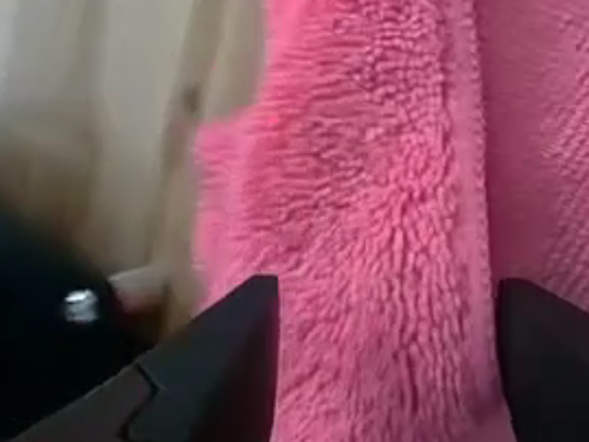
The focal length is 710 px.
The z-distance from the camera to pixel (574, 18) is 12 cm.
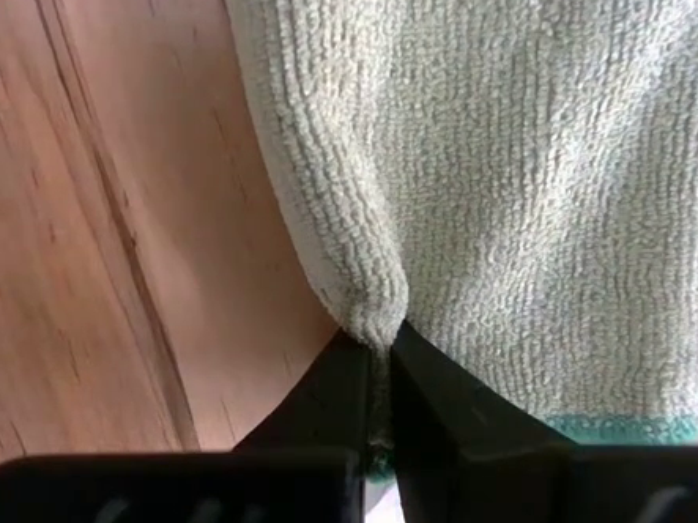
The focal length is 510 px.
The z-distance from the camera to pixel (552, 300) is 11 cm.
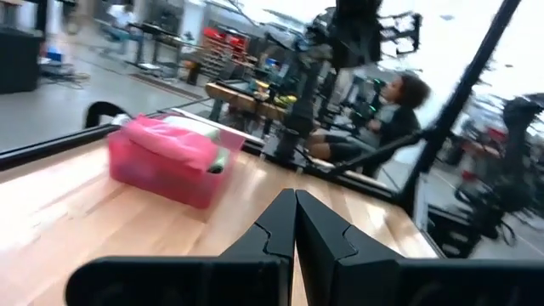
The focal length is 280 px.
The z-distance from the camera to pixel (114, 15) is 496 cm.
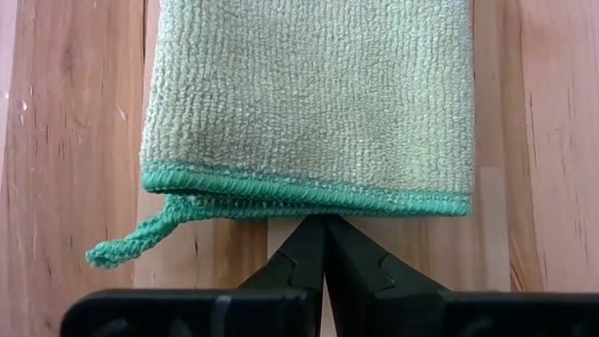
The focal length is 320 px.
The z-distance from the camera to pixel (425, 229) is 11 cm.
